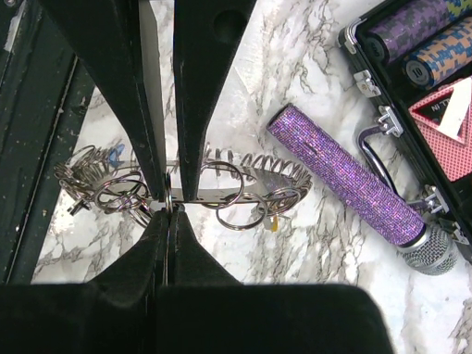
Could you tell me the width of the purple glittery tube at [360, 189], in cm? From the image, the width of the purple glittery tube at [360, 189] is estimated at 3.6 centimetres.
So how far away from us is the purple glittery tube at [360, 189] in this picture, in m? Looking through the camera, the purple glittery tube at [360, 189] is about 0.358 metres away.
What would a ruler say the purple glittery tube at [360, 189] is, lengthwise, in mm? The span of the purple glittery tube at [360, 189] along its longest direction is 189 millimetres.
